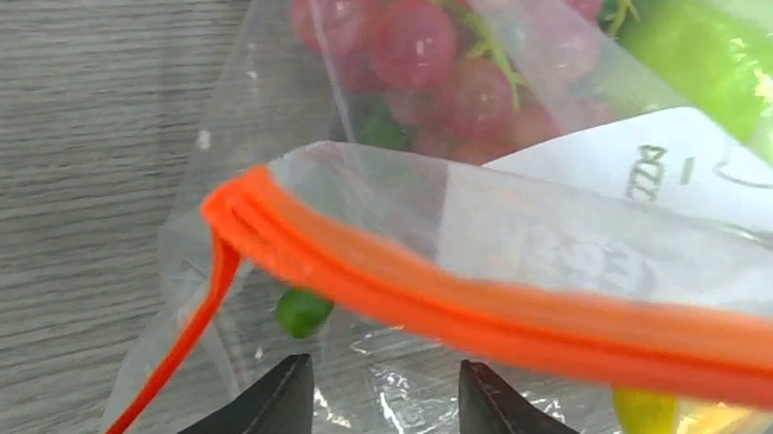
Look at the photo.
Where does the green apple at (x=730, y=36) sit laterally compared with the fingertips?
(1) 9.3cm right
(2) 9.3cm left
(1)
Along the approach vector, what's the offset from the TCP to the green apple at (x=730, y=36)?
(1) 7.4cm
(2) 5.0cm
(3) 3.4cm
(4) 2.3cm
(1)
